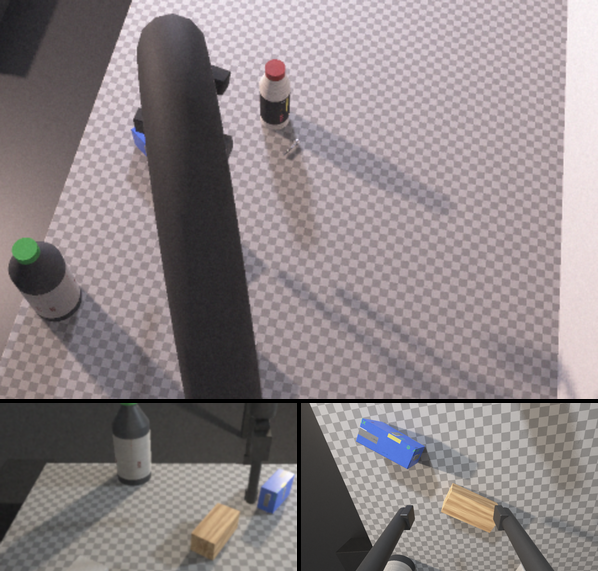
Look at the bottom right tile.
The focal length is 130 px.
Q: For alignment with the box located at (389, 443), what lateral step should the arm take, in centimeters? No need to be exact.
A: left 8 centimeters
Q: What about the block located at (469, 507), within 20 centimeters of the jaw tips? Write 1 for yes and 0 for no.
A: 1
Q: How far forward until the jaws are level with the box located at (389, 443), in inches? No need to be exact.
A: 2 inches
